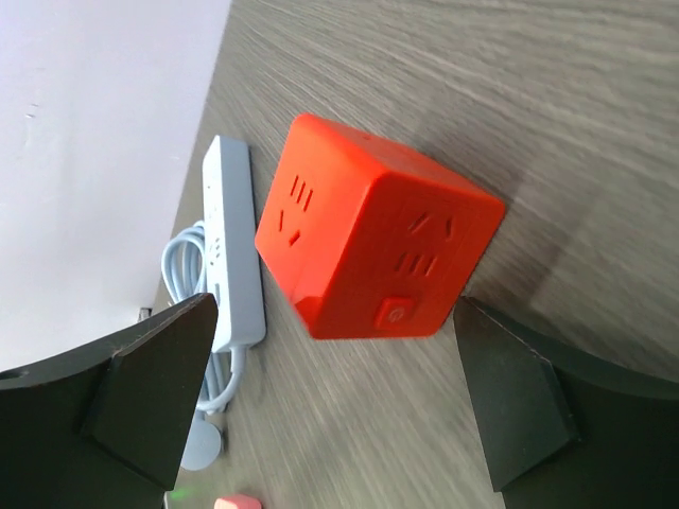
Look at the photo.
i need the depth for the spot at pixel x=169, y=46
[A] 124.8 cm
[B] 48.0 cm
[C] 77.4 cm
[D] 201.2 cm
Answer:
B
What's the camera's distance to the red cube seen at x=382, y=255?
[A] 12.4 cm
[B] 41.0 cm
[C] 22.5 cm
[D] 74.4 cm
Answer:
A
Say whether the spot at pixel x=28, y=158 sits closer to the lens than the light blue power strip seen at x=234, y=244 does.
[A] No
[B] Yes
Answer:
A
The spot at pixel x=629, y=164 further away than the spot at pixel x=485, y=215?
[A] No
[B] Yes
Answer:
A
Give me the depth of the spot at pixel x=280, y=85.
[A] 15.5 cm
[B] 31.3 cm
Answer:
B
